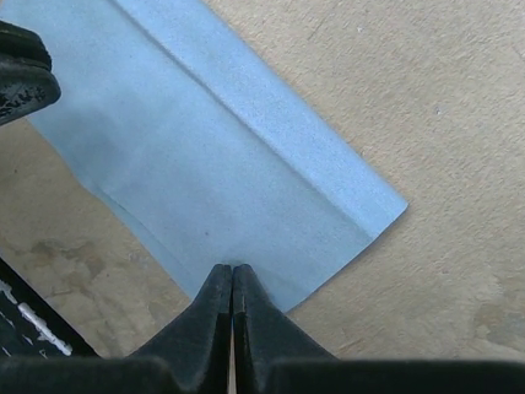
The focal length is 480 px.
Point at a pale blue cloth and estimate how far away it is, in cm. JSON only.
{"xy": [172, 122], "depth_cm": 15.0}
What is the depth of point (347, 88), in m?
0.14
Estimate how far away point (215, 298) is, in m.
0.11
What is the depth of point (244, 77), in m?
0.14
